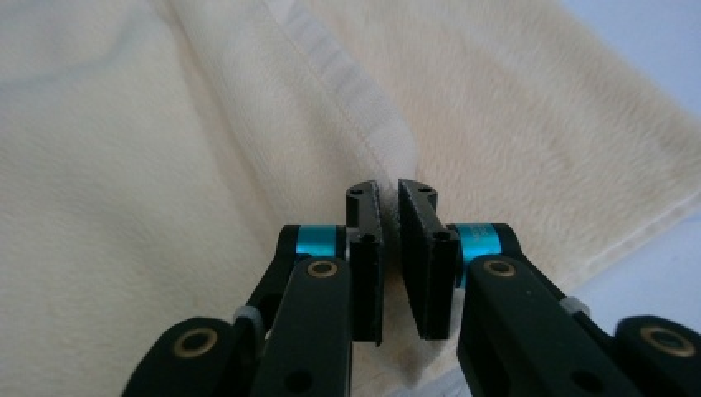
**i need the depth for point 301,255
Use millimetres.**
82

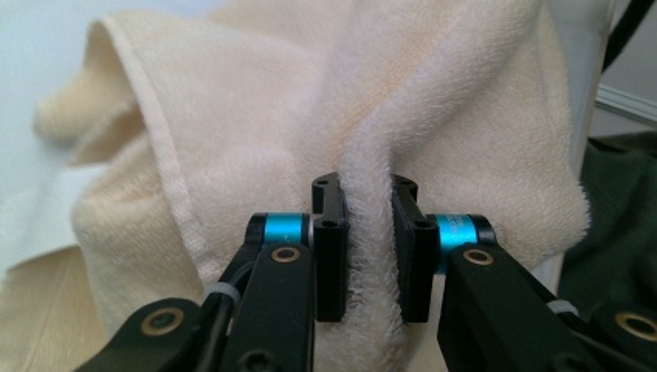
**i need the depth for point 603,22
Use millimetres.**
271

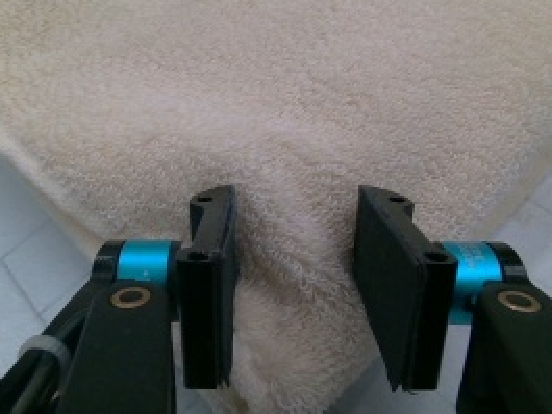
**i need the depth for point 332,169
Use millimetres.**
101

